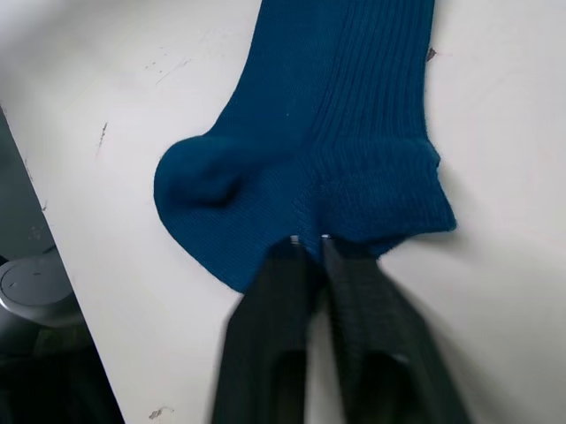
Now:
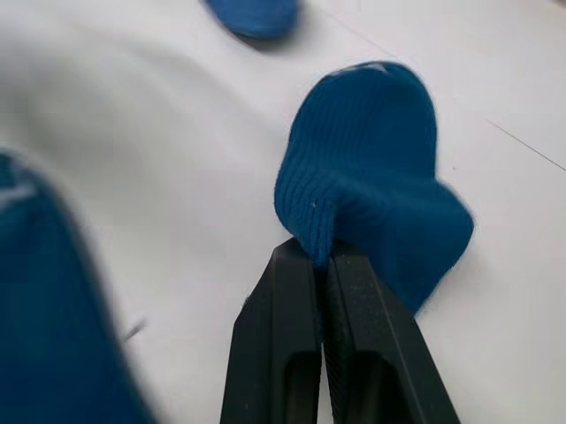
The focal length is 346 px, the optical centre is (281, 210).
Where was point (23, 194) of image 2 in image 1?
out of view
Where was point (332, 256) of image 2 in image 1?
on the gripper
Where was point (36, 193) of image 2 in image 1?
out of view
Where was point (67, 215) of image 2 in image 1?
out of view
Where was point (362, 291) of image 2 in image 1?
on the gripper
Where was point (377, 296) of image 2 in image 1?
on the gripper
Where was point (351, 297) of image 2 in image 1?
on the gripper
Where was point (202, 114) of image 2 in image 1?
out of view
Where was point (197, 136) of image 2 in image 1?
out of view
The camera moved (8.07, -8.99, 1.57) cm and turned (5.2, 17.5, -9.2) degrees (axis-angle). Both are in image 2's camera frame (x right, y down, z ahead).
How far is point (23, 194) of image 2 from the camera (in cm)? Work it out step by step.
In image 1: out of view, so can't triangulate
Estimated depth ≈ 15.9 cm
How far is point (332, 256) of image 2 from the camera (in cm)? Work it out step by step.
In image 1: it moves with the camera, so can't triangulate
Estimated depth ≈ 7.5 cm
